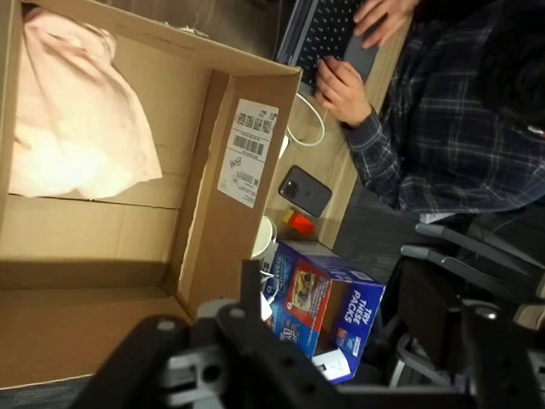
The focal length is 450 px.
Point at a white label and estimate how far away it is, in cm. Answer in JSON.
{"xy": [248, 152], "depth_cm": 71.6}
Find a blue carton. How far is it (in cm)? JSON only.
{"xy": [360, 309], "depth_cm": 103.1}
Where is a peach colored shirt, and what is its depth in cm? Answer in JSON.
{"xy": [76, 123], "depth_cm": 69.5}
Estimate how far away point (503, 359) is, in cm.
9.7
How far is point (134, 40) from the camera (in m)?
0.742
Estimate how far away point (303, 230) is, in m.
1.075
